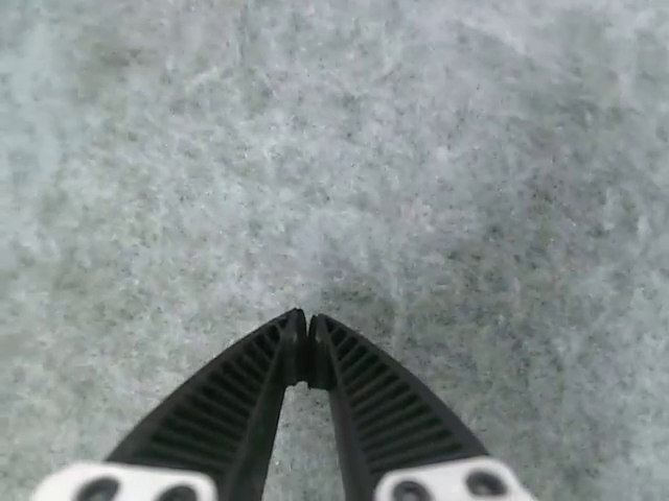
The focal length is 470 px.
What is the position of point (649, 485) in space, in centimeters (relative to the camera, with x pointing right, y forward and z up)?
(9.3, 14.3, -7.2)

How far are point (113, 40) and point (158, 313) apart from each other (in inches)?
3.39

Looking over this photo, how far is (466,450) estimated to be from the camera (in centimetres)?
8.2

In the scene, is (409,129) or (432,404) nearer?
(432,404)

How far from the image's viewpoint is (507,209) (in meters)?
0.149

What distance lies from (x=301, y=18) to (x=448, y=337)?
11.1cm

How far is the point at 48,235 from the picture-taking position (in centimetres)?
13.9

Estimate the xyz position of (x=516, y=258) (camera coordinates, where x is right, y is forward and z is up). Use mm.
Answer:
(54, 148, -2)

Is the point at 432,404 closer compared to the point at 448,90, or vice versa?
the point at 432,404

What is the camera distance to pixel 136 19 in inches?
5.83

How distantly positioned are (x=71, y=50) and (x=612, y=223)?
0.584 ft

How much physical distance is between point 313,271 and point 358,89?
2.36 inches

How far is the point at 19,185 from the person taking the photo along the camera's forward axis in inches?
5.51

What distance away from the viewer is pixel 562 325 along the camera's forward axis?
0.147m

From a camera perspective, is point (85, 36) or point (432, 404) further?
point (85, 36)

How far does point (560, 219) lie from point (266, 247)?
0.093 m

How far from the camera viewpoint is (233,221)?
0.143m

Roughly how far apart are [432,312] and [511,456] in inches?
1.91

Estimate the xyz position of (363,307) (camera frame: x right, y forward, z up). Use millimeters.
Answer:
(6, 143, -17)

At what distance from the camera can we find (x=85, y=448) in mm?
134

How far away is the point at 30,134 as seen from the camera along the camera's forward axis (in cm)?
14.2
